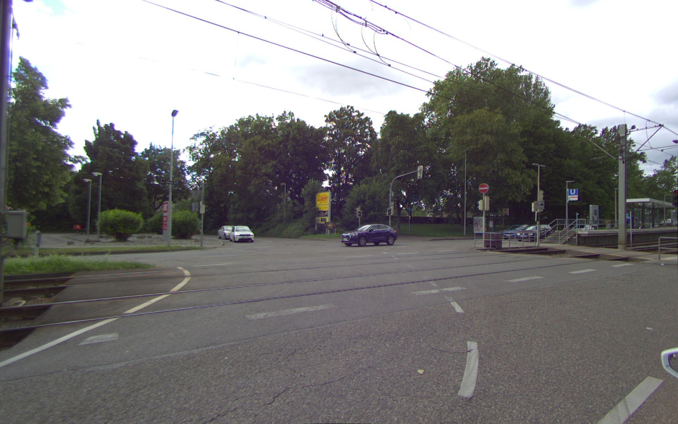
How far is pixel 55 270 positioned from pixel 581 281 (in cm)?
1302

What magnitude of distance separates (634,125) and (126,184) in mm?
50758

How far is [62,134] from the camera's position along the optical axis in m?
18.7

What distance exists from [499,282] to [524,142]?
158 ft

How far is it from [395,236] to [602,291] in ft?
63.1

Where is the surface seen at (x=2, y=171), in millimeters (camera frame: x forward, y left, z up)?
(6146, 5998, 735)

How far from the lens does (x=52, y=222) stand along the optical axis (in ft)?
186

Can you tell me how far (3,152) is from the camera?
624 cm

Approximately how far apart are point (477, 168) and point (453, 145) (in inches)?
167

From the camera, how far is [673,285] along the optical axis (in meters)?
7.86

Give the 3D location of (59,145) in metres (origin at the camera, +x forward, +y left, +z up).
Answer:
(19.51, 15.85, 3.72)

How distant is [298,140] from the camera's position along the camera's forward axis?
46.8 meters

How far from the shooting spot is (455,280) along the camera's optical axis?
7.73m

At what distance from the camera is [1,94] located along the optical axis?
20.5 ft

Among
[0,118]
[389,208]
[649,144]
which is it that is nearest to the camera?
[0,118]

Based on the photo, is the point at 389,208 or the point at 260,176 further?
the point at 260,176

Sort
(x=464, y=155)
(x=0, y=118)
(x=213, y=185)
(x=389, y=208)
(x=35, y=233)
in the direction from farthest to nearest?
(x=213, y=185), (x=464, y=155), (x=389, y=208), (x=35, y=233), (x=0, y=118)

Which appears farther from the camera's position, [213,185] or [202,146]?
[202,146]

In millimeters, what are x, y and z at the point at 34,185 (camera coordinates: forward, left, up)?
(17650, 15602, 1427)

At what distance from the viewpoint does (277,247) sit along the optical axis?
18430 millimetres

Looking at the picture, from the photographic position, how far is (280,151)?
4844 centimetres

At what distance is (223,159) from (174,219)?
18.1 metres

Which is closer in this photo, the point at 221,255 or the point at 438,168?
the point at 221,255
